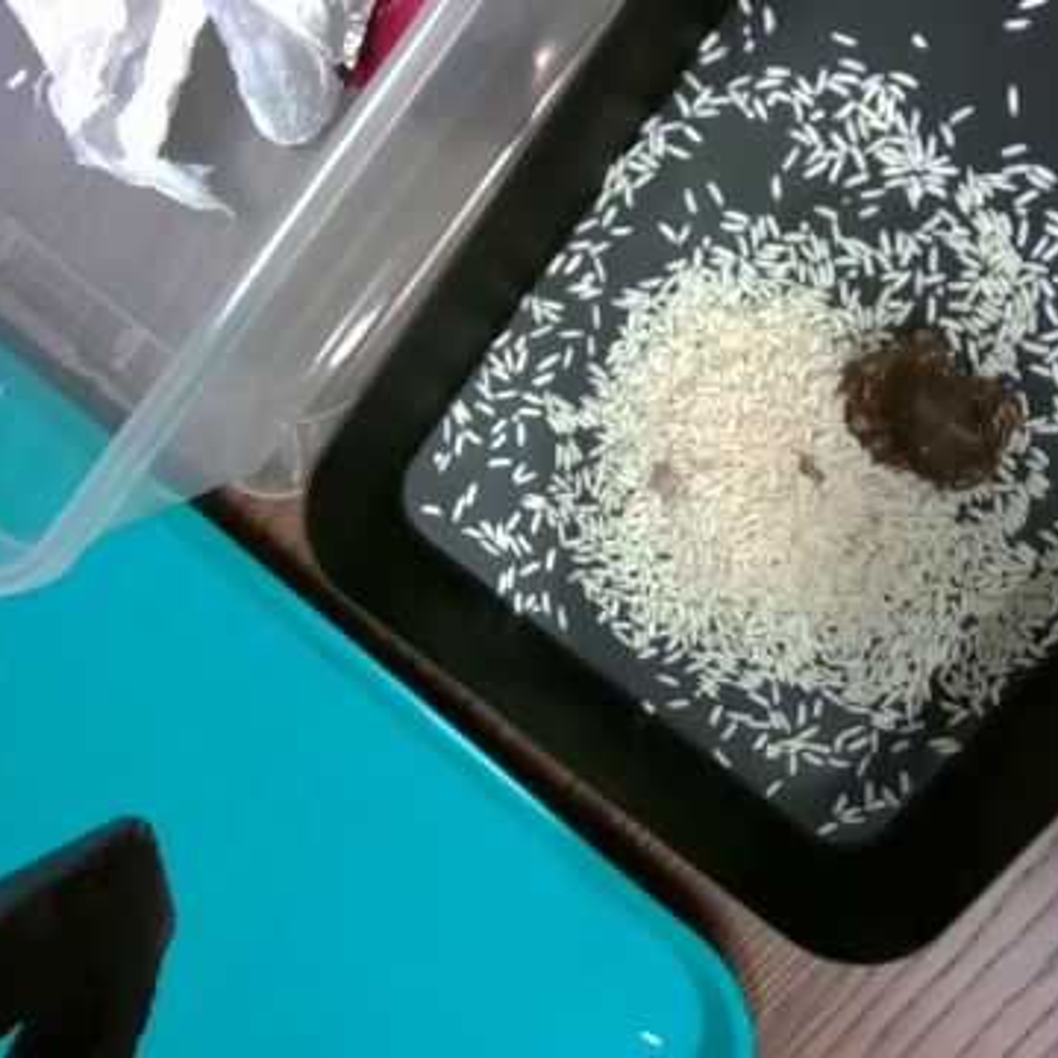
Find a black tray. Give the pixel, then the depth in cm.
[921, 880], 25.6cm
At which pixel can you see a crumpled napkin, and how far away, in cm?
[168, 72], 22.7cm
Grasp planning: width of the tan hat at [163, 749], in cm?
This photo doesn't show any tan hat.
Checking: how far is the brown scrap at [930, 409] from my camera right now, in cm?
24.1cm
